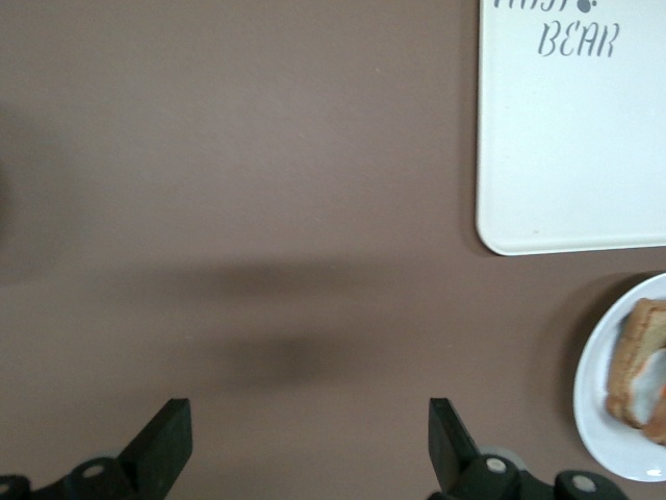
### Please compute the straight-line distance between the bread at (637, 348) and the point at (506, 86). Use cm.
27.7 cm

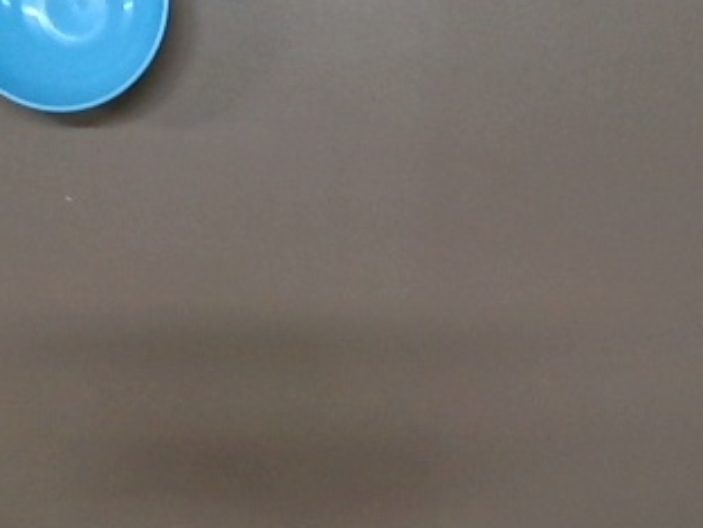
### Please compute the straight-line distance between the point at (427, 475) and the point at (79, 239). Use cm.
29.7 cm

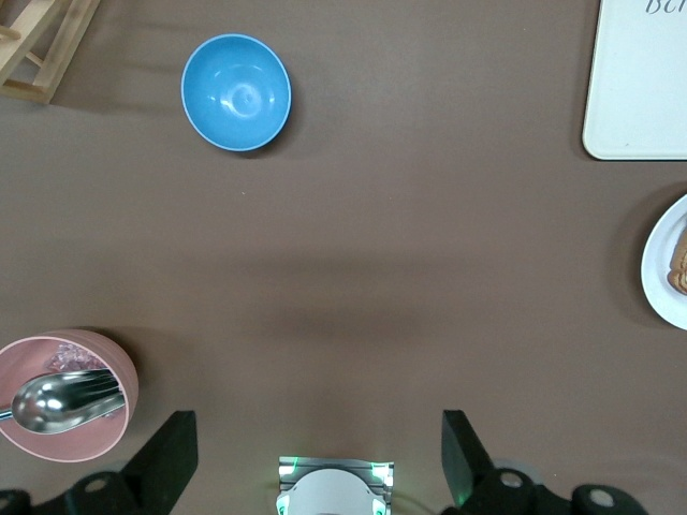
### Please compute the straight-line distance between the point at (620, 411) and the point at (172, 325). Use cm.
72.5 cm

